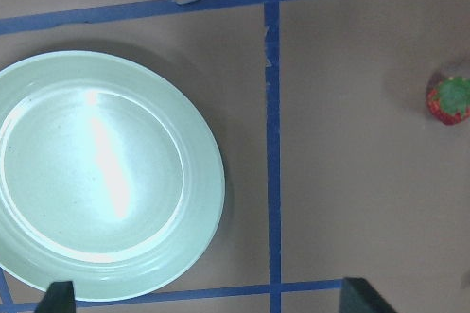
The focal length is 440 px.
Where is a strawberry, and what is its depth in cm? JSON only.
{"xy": [449, 95], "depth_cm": 28.5}
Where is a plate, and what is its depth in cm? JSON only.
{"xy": [86, 171], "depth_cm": 33.2}
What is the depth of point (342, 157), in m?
0.330
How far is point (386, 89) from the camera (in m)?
0.308
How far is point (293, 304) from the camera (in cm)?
39.0
